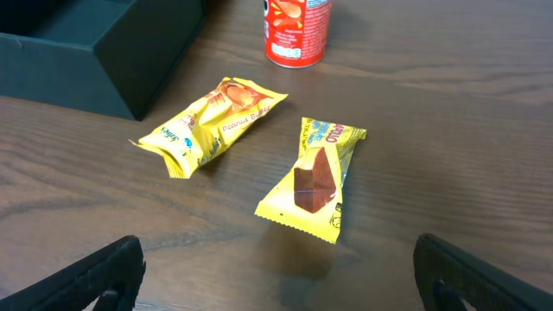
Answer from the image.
### Closer to the jaws, the can seen at [296, 17] or is it the yellow packet seen at [199, 134]?
the yellow packet

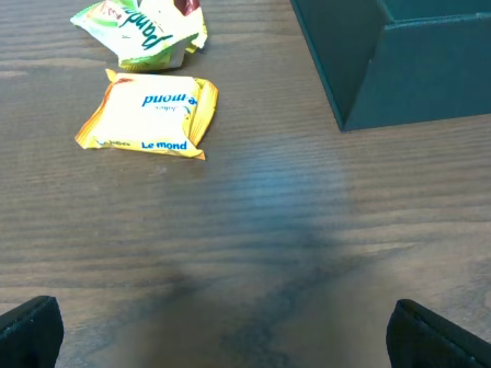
### Closer to the jaws, the green packet seen at [147, 41] or is it the yellow packet seen at [151, 117]?
the yellow packet

